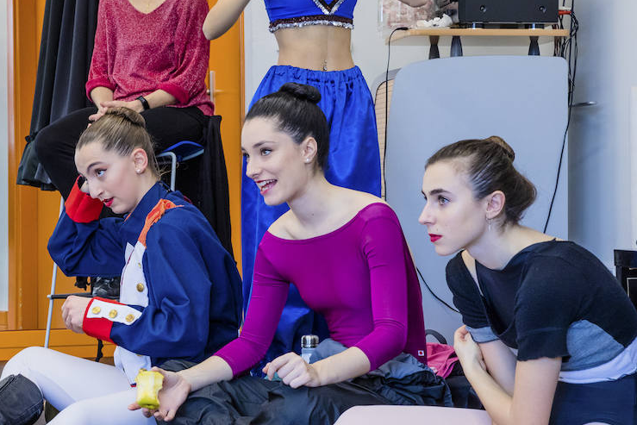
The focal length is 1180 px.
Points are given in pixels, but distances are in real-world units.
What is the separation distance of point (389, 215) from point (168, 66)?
5.16 ft

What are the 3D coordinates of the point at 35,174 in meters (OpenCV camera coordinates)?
(-1.01, -0.13, 4.15)

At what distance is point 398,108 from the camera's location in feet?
12.5

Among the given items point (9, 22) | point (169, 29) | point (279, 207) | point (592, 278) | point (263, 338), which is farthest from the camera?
point (9, 22)

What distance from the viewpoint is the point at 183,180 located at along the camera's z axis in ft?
12.7

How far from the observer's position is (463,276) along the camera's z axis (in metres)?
2.25

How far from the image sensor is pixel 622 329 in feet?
6.92

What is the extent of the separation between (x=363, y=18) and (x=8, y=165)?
162 cm

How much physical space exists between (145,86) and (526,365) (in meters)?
2.09

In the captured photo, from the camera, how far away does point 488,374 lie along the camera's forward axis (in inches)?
87.7

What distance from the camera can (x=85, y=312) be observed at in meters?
2.49

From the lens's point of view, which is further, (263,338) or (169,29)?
(169,29)

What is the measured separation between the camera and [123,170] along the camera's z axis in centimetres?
265

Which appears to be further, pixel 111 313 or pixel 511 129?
pixel 511 129

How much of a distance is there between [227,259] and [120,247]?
0.62 m

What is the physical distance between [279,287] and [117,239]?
787mm

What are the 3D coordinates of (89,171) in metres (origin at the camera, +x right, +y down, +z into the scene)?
(-0.52, -0.09, 2.66)

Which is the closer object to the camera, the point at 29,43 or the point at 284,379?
the point at 284,379

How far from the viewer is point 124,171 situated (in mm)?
2651

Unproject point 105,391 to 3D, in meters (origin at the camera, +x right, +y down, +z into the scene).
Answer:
(-0.48, 0.40, 2.62)

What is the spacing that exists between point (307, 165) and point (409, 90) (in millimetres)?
1319

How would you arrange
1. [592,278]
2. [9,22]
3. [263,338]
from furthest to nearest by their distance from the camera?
1. [9,22]
2. [263,338]
3. [592,278]

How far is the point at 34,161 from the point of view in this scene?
13.5 ft
